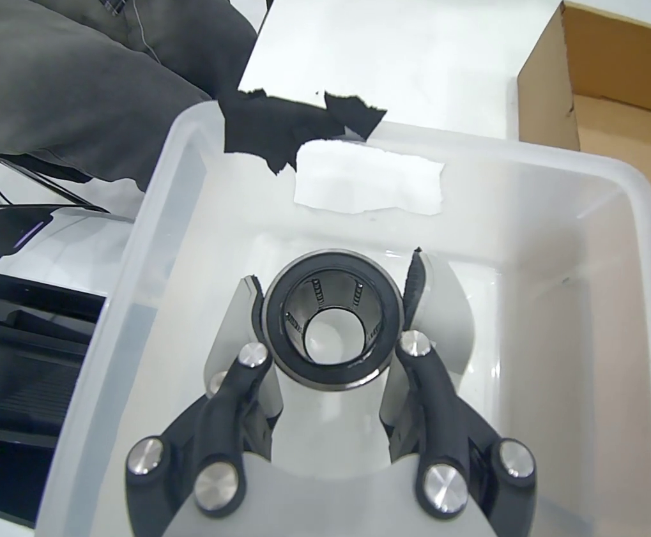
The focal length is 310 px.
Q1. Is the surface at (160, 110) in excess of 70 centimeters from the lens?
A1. No

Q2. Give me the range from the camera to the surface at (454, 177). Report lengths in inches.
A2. Depth: 5.3 inches.

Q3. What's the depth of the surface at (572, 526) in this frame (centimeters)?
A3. It's about 10.4 centimeters away.

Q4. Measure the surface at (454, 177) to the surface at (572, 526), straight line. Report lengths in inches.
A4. Best guess: 6.1 inches.

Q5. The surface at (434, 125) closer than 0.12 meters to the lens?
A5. No

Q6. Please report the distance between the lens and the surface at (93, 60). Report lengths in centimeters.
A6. I'd estimate 31.8 centimeters.

